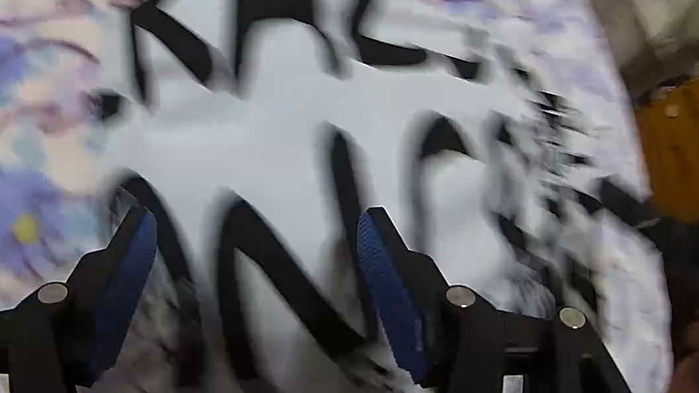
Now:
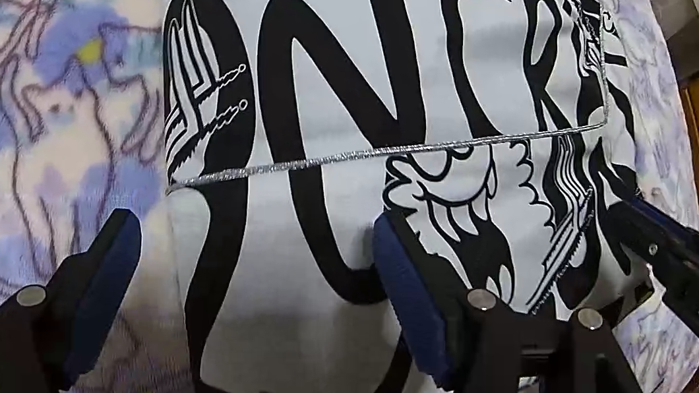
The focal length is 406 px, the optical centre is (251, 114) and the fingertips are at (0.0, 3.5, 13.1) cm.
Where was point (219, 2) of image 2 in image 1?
[158, 202]
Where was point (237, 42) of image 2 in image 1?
[178, 250]
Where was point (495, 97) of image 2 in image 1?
[456, 262]
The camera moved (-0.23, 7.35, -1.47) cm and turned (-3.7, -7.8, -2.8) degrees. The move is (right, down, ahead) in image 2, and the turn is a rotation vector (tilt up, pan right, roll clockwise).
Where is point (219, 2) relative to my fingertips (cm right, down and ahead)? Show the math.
In image 1: (158, 202)
Lens distortion: small
Without the rotation = (158, 202) rotated by (3.7, 7.8, 2.8) degrees = (212, 170)
Shift in y = 170 − 2 = 168 px
Pixels from centre = 170 − 114 = 56 px
Depth = (focal length × move down − pixels from centre × move ahead) / shift = (406 × 7.35 − 56 × (-1.47)) / 168 = (2984.1 − (-82.32)) / 168 = 3066.42 / 168 = 18.3 cm
Right of the camera = (x − centre x) × depth / focal length = (219 − 251) × 18.3 / 406 = -1.4 cm
Down from the camera = (y − centre y) × depth / focal length = (2 − 114) × 18.3 / 406 = -5.0 cm
From the fingertips = (right, down, depth) − fingertips = (-1.4, -5.0, 18.3) − (0.0, 3.5, 13.1) = (-1.4, -8.5, 5.2) cm
Would closing now pinch that exact spot? no
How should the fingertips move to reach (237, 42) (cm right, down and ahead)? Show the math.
In image 1: (178, 250)
Lens distortion: small
Without the rotation = (178, 250) rotated by (3.7, 7.8, 2.8) degrees = (229, 217)
Shift in y = 217 − 42 = 175 px
Pixels from centre = 217 − 114 = 103 px
Depth = (focal length × move down − pixels from centre × move ahead) / shift = (406 × 7.35 − 103 × (-1.47)) / 175 = (2984.1 − (-151.41)) / 175 = 3135.51 / 175 = 17.9 cm
Right of the camera = (x − centre x) × depth / focal length = (237 − 251) × 17.9 / 406 = -0.6 cm
Down from the camera = (y − centre y) × depth / focal length = (42 − 114) × 17.9 / 406 = -3.2 cm
From the fingertips = (right, down, depth) − fingertips = (-0.6, -3.2, 17.9) − (0.0, 3.5, 13.1) = (-0.6, -6.7, 4.8) cm
Would closing now pinch that exact spot? no
